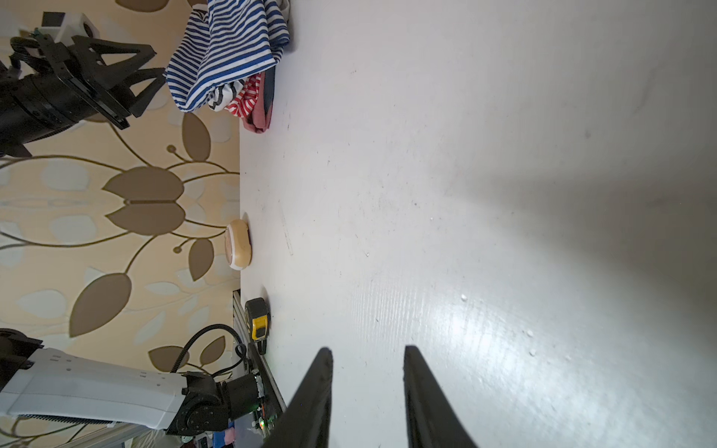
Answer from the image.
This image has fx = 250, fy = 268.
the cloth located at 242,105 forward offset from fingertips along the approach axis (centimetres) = 34.0
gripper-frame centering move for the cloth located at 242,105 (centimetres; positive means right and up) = [-18.0, 6.5]
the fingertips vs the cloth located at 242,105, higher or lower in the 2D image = lower
